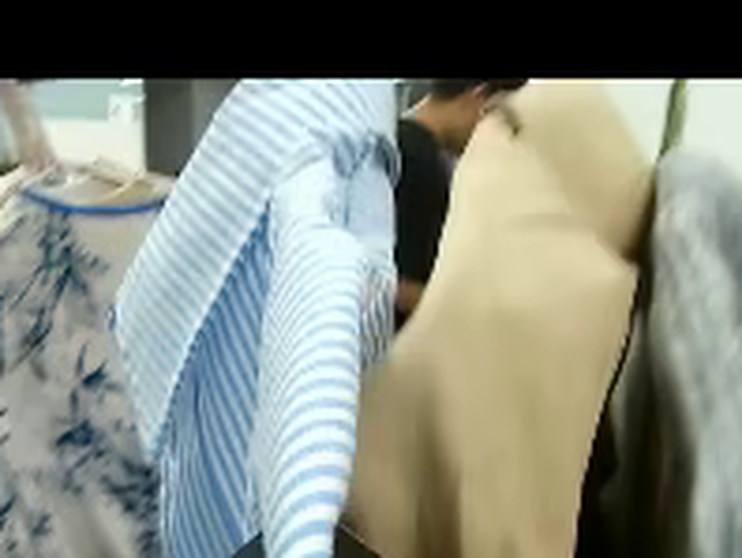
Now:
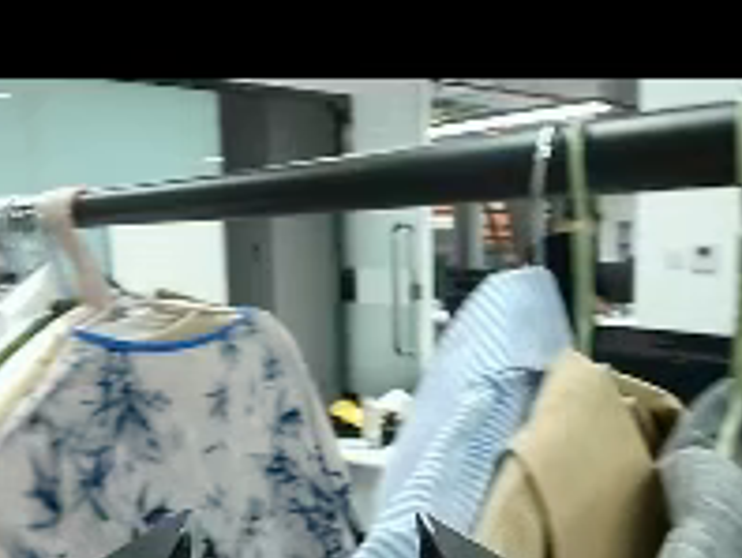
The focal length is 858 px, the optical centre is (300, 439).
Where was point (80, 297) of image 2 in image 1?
[18, 160]
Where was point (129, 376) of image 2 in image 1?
[70, 238]
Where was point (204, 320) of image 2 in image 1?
[143, 188]
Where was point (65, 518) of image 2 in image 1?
[6, 375]
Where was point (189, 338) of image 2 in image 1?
[130, 205]
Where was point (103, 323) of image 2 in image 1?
[42, 186]
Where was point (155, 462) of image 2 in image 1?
[93, 327]
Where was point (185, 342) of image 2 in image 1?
[127, 209]
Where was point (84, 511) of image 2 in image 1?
[24, 369]
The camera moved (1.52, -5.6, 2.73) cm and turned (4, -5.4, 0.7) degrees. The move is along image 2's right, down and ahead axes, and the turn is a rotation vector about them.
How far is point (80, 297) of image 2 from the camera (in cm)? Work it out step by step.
Match in image 1: (18, 160)
Lens distortion: small
Without the rotation = (18, 160) rotated by (-4, 5.4, -0.7) degrees = (107, 234)
Shift in y = 234 - 297 = -63 px
Pixels from centre = 234 - 439 = -205 px
Depth = (focal length · move down - pixels from centre · move ahead) / shift = (858 · (-5.6) - (-205) · 2.73) / (-63) = (-4804.8 - (-559.65)) / (-63) = -4245.15 / (-63) = 67.4 cm
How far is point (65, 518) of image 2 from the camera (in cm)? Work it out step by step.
Match in image 1: (6, 375)
Lens distortion: small
Without the rotation = (6, 375) rotated by (-4, 5.4, -0.7) degrees = (94, 439)
Shift in y = 439 - 518 = -79 px
Pixels from centre = 439 - 439 = 0 px
Depth = (focal length · move down - pixels from centre · move ahead) / shift = (858 · (-5.6) - 0 · 2.73) / (-79) = (-4804.8 - 0) / (-79) = -4804.8 / (-79) = 60.8 cm
